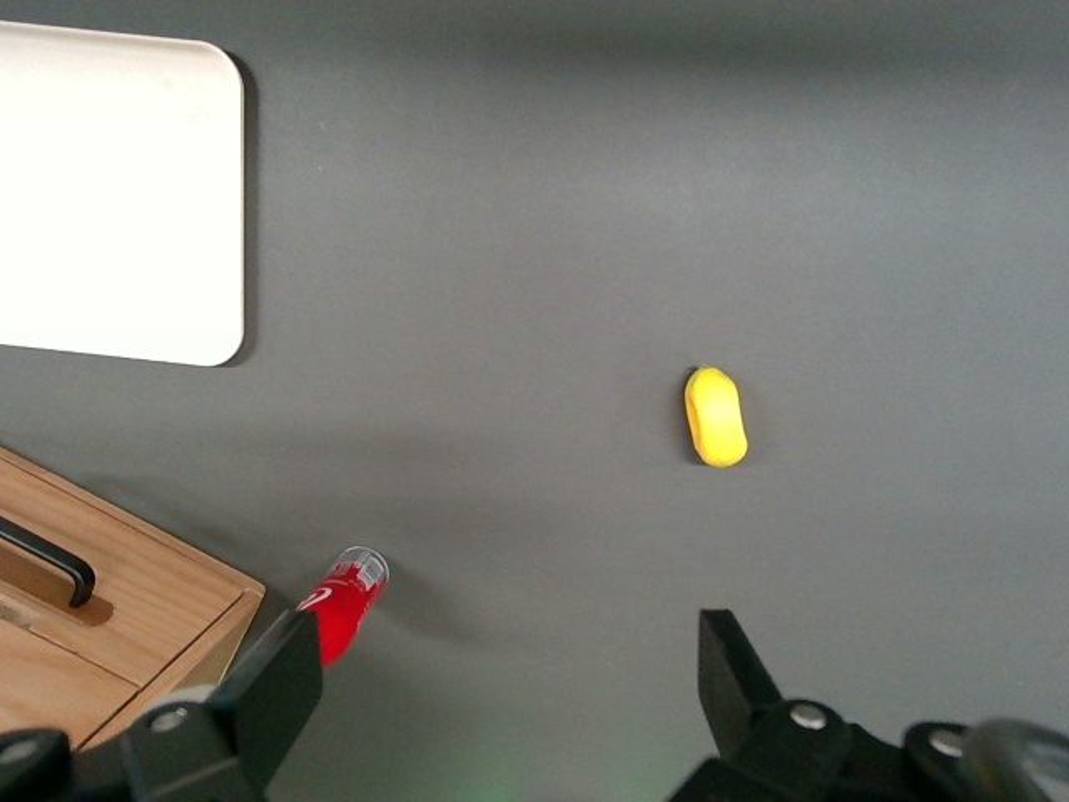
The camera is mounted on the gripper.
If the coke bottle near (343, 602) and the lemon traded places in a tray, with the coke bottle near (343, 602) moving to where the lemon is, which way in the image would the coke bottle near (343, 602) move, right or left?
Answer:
right
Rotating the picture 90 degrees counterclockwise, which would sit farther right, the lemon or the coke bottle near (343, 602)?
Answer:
the coke bottle
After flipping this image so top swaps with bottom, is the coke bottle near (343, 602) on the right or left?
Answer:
left
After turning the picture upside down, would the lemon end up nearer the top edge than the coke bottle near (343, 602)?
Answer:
no
